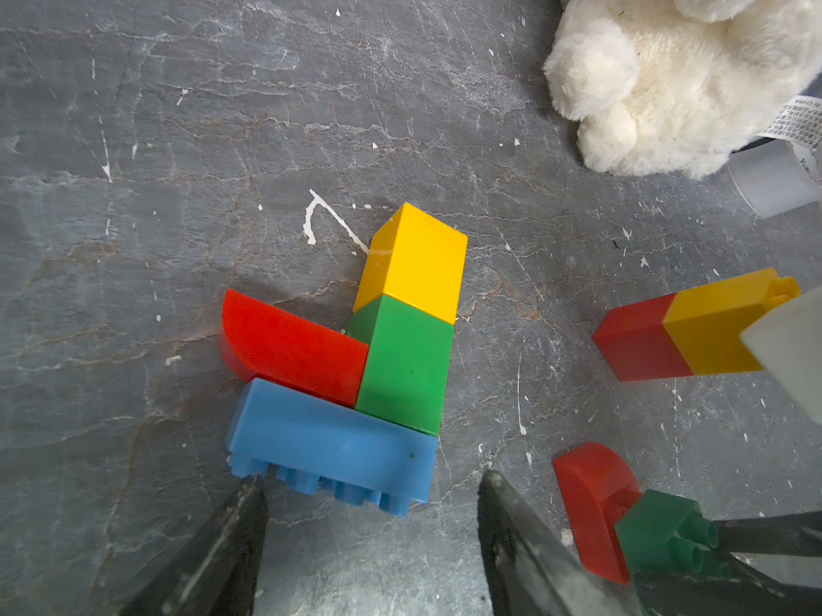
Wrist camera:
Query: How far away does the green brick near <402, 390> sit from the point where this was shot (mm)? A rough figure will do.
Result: 119 millimeters
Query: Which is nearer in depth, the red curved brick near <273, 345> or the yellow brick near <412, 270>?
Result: The red curved brick
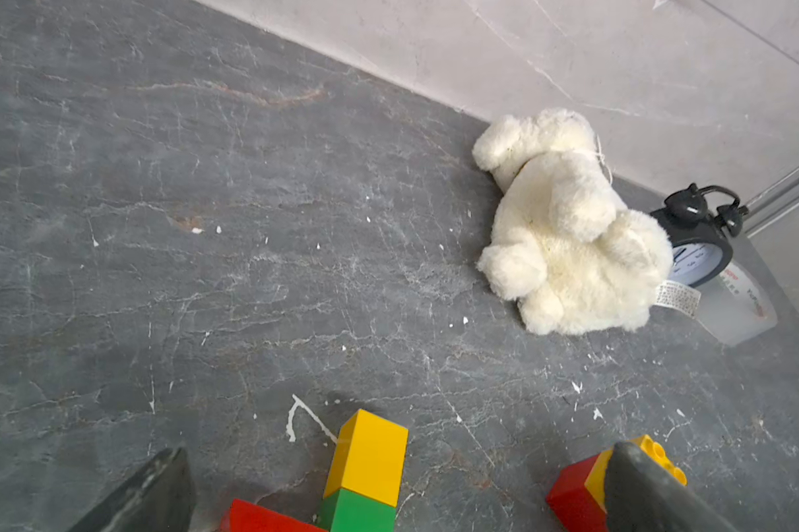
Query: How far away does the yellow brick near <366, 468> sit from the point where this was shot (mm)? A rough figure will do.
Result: 232 millimeters
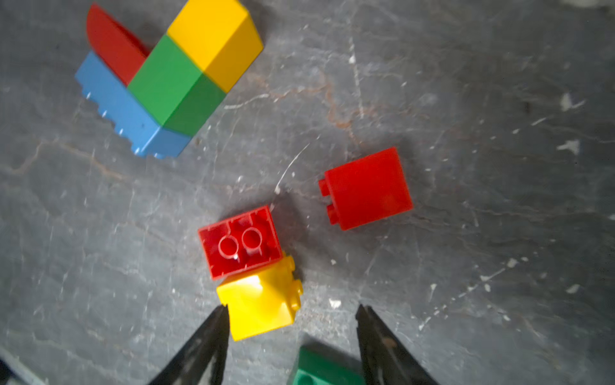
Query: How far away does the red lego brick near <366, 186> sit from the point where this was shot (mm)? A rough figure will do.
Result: 113 millimeters
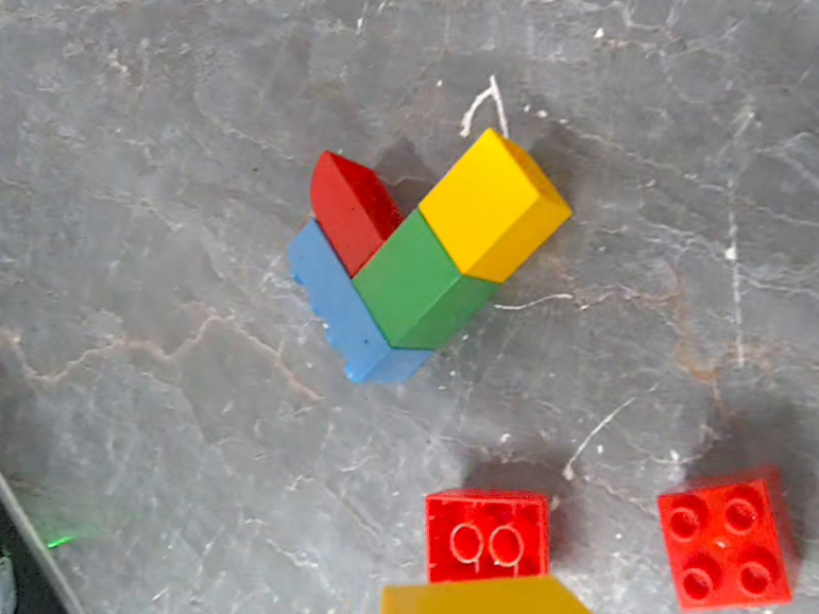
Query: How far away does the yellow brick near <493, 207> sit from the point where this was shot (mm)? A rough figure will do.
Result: 247 millimeters
